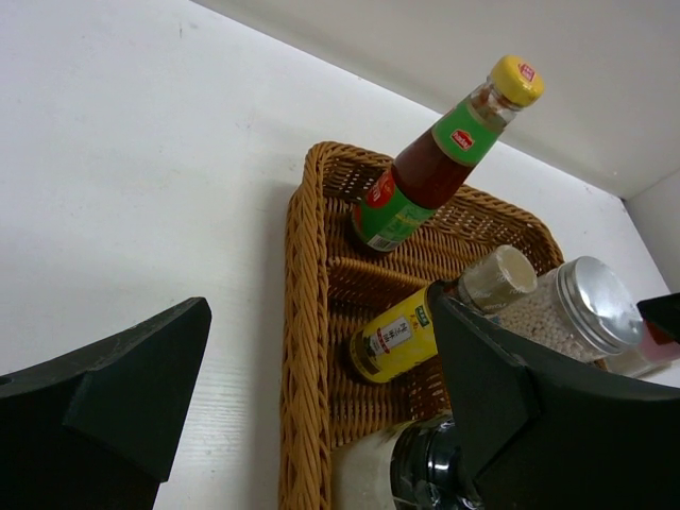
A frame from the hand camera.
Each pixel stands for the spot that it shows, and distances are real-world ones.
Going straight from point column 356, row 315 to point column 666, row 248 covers 72.9 cm.
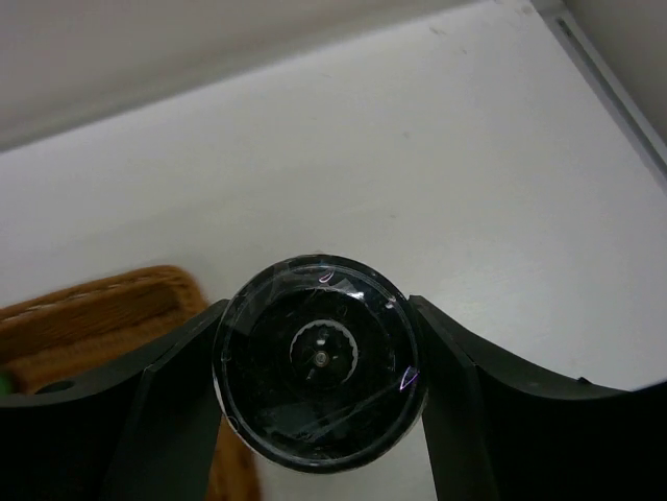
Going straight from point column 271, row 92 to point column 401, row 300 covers 39.4 cm.
